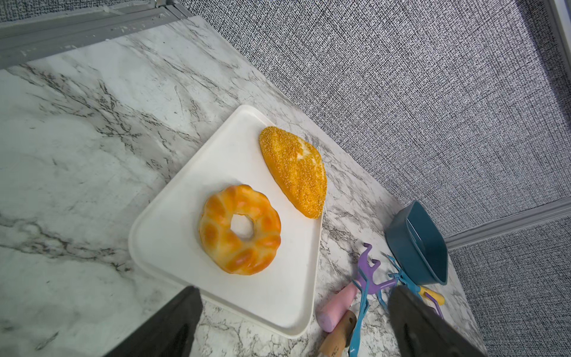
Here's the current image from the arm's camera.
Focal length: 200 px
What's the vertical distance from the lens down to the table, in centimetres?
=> 22.5 cm
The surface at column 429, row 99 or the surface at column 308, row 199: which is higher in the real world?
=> the surface at column 429, row 99
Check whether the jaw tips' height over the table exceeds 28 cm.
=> no
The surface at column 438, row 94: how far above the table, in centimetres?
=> 24.7 cm
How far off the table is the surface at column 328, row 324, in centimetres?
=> 1.5 cm
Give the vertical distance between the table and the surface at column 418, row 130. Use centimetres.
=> 16.7 cm
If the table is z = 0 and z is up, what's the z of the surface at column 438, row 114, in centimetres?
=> 22.3 cm
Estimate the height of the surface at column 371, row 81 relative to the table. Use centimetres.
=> 15.6 cm
